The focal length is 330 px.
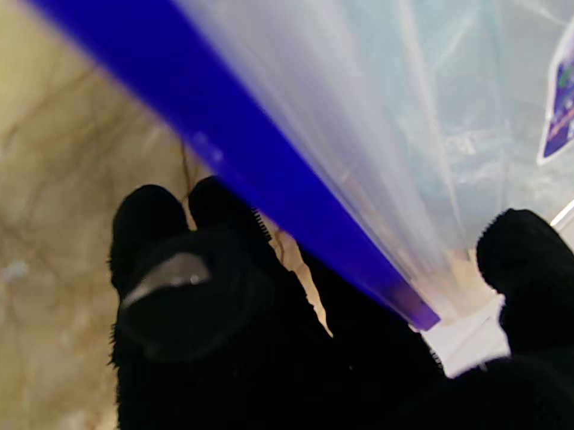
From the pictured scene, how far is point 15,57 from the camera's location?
83mm

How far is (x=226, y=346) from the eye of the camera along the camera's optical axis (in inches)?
2.66

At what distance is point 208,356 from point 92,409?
14.7 centimetres

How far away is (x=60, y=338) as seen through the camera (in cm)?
13.6

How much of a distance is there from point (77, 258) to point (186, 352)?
75 millimetres

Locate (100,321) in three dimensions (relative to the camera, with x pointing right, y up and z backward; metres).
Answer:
(-0.075, -0.043, -0.140)

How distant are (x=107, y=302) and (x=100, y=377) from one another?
0.160ft

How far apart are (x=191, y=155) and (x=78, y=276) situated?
0.059 meters

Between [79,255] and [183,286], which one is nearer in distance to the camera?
[183,286]

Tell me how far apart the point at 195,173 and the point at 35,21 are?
57 mm

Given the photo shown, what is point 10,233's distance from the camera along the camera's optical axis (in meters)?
0.106

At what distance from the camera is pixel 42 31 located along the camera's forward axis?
0.271 feet

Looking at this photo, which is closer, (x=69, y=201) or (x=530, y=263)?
(x=530, y=263)

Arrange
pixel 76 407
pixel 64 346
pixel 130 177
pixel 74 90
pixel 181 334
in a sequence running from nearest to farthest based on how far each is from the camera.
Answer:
1. pixel 181 334
2. pixel 74 90
3. pixel 130 177
4. pixel 64 346
5. pixel 76 407

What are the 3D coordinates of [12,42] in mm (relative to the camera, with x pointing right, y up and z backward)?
(-63, 40, -82)

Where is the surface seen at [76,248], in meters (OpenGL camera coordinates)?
(-0.070, -0.011, -0.118)

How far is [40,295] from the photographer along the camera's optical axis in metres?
0.122

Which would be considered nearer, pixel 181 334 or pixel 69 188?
pixel 181 334

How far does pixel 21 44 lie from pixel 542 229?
15.0 centimetres

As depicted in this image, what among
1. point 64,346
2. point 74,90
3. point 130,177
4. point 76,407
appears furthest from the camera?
point 76,407

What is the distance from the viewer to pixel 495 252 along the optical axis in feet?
0.326

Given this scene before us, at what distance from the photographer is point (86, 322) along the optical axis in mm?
138

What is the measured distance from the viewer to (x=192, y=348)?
67 millimetres
